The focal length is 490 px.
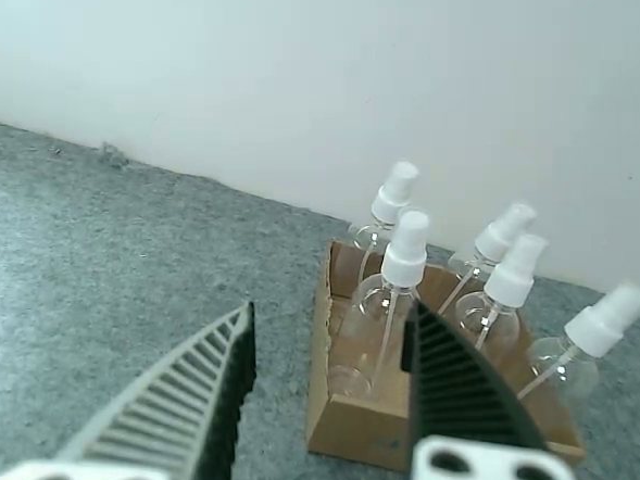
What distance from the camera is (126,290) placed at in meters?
0.38

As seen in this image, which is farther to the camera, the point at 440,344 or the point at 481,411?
the point at 440,344

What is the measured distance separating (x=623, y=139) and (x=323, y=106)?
297mm

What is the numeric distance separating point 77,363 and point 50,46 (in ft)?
1.22

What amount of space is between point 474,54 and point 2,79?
1.665ft

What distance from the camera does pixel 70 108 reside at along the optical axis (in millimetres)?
548

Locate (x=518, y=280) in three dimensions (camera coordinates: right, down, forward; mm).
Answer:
(119, 24, 298)

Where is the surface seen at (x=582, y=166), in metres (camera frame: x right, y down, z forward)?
(0.270, -0.075, 0.514)

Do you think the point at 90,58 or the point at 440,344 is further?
the point at 90,58

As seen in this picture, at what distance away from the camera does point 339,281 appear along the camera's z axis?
0.42m

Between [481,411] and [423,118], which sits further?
[423,118]

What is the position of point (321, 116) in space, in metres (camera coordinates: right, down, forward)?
(0.001, -0.131, 0.520)

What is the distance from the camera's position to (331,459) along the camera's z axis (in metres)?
0.32

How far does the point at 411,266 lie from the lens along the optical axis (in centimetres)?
28.1

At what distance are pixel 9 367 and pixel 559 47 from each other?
20.04 inches

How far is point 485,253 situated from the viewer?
0.35 meters

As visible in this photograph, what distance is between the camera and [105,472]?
73 mm

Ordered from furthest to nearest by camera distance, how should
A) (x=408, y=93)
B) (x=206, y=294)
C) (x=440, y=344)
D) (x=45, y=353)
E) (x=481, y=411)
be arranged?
(x=408, y=93)
(x=206, y=294)
(x=45, y=353)
(x=440, y=344)
(x=481, y=411)

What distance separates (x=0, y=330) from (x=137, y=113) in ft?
0.99

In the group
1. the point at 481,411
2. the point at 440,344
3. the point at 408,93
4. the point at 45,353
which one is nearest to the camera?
the point at 481,411

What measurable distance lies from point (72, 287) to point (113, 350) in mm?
67

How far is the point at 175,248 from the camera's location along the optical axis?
429mm

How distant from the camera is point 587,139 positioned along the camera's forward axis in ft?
1.63
